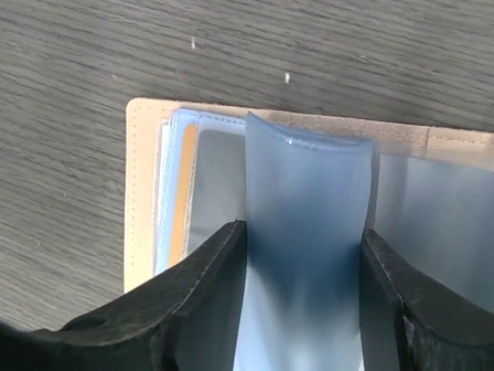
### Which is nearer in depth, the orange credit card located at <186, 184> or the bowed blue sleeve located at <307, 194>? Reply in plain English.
Comparing the orange credit card located at <186, 184> with the bowed blue sleeve located at <307, 194>, the nearer to the camera is the bowed blue sleeve.

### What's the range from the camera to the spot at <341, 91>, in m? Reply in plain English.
From the lens, the spot at <341, 91> is about 0.147 metres away.

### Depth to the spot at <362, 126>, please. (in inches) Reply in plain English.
From where the picture was taken, the spot at <362, 126> is about 5.7 inches away.

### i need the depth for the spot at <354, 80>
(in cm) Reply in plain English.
Looking through the camera, the spot at <354, 80> is about 14.5 centimetres away.

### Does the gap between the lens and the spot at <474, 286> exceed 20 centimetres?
no

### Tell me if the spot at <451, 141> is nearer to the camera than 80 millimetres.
no

